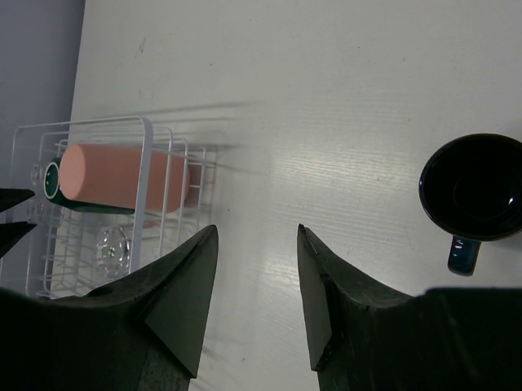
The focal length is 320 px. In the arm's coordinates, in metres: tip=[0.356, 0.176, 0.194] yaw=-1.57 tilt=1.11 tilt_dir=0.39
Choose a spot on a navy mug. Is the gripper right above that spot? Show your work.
Navy mug: at (471, 188)
Where the gripper would land: (381, 230)
Gap right in the picture ≈ 0.074 m
Gap up in the picture ≈ 0.032 m
Picture right, in the arm's axes = (cos(yaw), sin(yaw)) = (cos(-1.57), sin(-1.57)) = (0.001, -1.000)
Picture up, in the arm's axes = (-sin(yaw), cos(yaw)) = (1.000, 0.001)
Move = gap right × picture right + gap up × picture up = 0.074 × (0.001, -1.000) + 0.032 × (1.000, 0.001) = (0.032, -0.074) m
New position = tip + move = (0.356, 0.176) + (0.032, -0.074) = (0.388, 0.102) m
Length of the move = √(0.032² + (-0.074)²) = 0.081 m
Lined up (within 0.02 m)? 0.081 ≥ 0.02, so no
